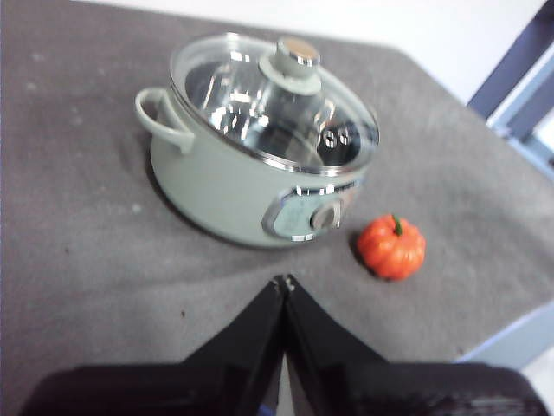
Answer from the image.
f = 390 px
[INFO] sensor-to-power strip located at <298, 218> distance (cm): not visible
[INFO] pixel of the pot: <234, 173>
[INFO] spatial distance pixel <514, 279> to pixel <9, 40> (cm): 80.3
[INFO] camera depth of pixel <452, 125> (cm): 91.8
